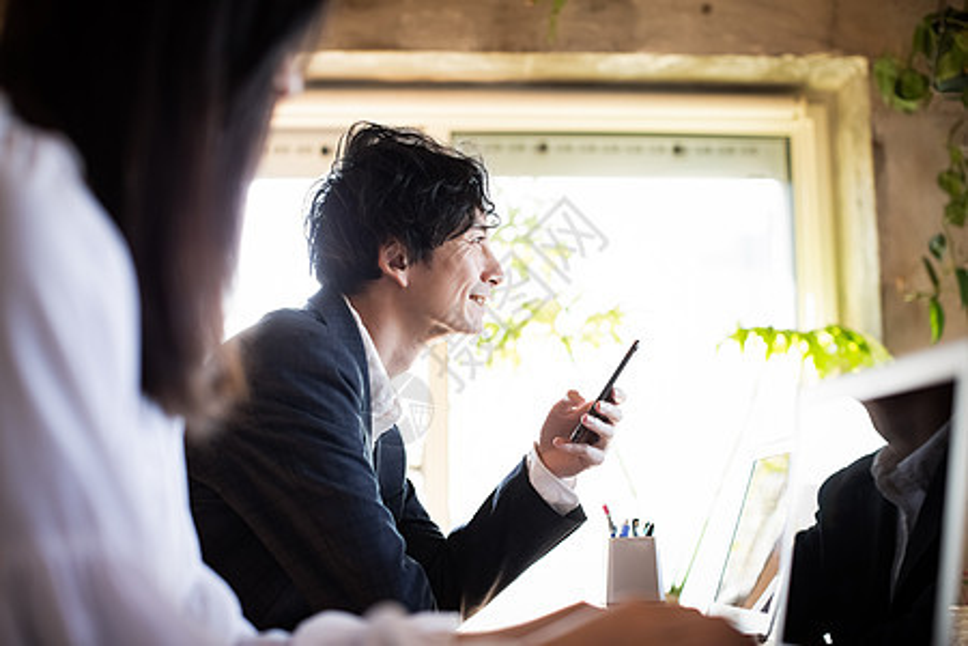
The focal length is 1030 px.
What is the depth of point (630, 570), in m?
1.440
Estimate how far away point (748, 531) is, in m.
1.272
